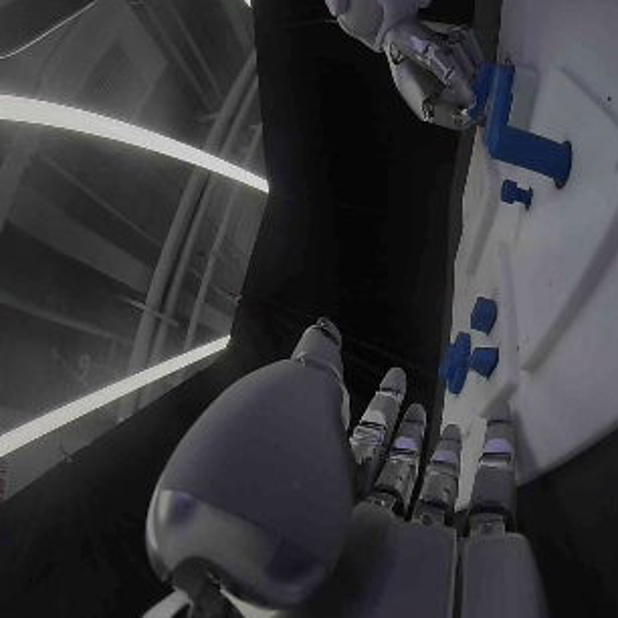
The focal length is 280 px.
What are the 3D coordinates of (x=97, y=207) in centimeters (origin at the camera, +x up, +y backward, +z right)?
(69.4, -177.6, -169.5)

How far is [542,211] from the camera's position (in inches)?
4.86

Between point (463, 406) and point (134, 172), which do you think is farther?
point (134, 172)

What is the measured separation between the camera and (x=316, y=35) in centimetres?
119.7

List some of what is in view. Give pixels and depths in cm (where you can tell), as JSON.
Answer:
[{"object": "cylinder", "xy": [493, 97]}, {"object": "pegs", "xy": [483, 362], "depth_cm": 16.9}]

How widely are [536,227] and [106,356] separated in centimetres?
281.3

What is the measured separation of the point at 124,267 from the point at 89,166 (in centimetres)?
73.1

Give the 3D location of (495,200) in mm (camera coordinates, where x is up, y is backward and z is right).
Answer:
(92, -236, 191)

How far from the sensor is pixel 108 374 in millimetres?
2105

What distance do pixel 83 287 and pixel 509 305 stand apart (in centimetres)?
255.4

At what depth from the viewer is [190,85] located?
2413 mm

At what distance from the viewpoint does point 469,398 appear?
9.09 inches

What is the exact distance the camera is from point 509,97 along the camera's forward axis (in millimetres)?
160

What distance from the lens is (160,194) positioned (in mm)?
2285

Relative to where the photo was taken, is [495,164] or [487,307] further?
[495,164]

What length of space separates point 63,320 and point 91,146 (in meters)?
1.126

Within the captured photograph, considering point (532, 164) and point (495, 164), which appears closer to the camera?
point (532, 164)

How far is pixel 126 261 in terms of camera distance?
195.6 cm
